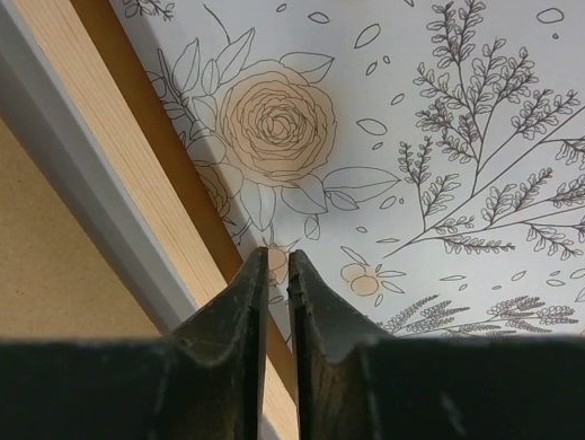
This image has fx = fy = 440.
Need depth of the surface at (26, 88) from the camera.
A: 13 centimeters B: 9 centimeters C: 19 centimeters D: 27 centimeters
Answer: A
The surface at (12, 28) closer than 5.9 centimeters to the lens?
A: Yes B: No
Answer: B
Give me the range from the camera to the surface at (549, 38).
A: 12 centimeters B: 4 centimeters C: 7 centimeters D: 2 centimeters
Answer: A
Checking: how far is the surface at (231, 157) from my camera right now?
A: 15 centimeters B: 10 centimeters C: 6 centimeters D: 4 centimeters
Answer: A
whether the surface at (570, 415) is farther from the viewer than the surface at (321, 124)
A: Yes B: No
Answer: B
What's the z-distance of the surface at (79, 50) from the camera?
A: 22 centimeters B: 11 centimeters
Answer: B
